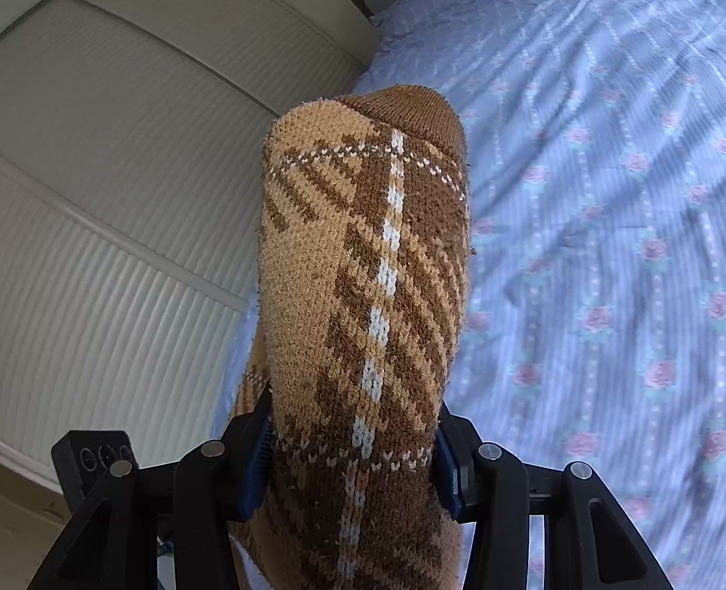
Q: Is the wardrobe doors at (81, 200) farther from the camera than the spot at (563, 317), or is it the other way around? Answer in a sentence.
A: I think the wardrobe doors at (81, 200).
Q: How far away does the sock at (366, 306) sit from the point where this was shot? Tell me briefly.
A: About 7.9 cm from the camera.
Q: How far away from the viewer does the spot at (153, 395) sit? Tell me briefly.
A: Estimated at 93.0 cm.
